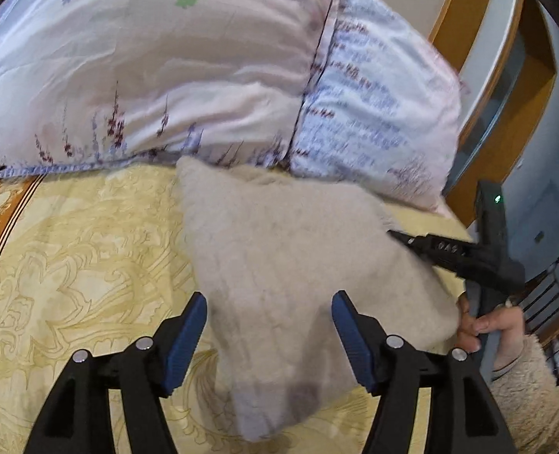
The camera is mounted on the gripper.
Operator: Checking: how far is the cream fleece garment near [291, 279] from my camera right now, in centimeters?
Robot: about 15.6 centimeters
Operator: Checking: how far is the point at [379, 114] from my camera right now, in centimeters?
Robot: about 30.4 centimeters
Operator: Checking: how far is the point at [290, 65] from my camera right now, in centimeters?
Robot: about 25.9 centimeters
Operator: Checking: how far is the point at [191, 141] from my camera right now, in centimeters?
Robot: about 24.4 centimeters
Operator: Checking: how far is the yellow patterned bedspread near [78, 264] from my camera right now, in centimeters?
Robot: about 13.9 centimeters
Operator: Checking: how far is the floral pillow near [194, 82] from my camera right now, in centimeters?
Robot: about 21.4 centimeters
